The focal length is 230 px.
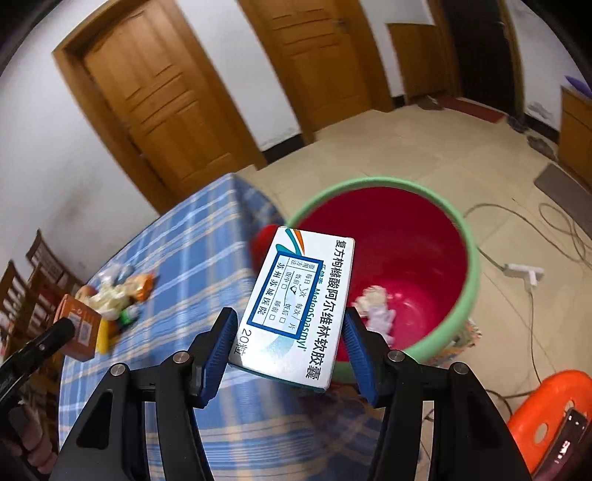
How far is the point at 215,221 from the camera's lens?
334 mm

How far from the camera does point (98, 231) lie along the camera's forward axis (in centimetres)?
150.4

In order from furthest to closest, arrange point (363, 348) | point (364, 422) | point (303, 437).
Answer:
1. point (364, 422)
2. point (303, 437)
3. point (363, 348)

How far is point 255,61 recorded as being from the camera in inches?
45.89

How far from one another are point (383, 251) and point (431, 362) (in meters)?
0.222

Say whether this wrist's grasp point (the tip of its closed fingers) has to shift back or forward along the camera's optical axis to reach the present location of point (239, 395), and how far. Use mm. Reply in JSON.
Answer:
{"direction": "forward", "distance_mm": 23}

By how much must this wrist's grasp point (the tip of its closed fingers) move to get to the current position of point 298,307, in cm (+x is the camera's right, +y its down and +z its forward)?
(0.3, -1.0, -2.0)

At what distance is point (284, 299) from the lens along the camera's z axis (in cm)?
11.3

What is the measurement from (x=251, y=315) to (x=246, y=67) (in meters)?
1.722

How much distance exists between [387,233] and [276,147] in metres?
1.587

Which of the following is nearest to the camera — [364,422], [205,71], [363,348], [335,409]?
[363,348]

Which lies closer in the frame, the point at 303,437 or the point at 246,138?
the point at 303,437

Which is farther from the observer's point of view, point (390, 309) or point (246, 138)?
point (246, 138)

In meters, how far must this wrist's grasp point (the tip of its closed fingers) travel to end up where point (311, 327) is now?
0.028

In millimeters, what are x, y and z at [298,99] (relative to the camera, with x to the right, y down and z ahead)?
(57, -1170, 1460)

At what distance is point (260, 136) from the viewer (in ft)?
5.164

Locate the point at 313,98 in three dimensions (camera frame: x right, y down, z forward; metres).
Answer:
(0.191, -1.341, 1.656)

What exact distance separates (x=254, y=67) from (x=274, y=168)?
2.658ft

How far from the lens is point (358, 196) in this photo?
0.298 meters

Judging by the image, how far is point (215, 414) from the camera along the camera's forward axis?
146 millimetres

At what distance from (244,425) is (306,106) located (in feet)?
6.894

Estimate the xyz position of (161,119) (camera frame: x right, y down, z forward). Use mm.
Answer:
(-1047, -1082, 1401)

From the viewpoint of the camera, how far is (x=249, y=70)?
1.201m

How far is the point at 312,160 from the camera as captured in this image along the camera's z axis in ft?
4.999

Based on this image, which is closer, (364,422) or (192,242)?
(364,422)

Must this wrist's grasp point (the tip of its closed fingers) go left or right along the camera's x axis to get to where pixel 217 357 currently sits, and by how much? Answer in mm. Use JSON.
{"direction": "left", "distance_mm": 30}

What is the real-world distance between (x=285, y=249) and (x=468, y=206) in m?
1.060
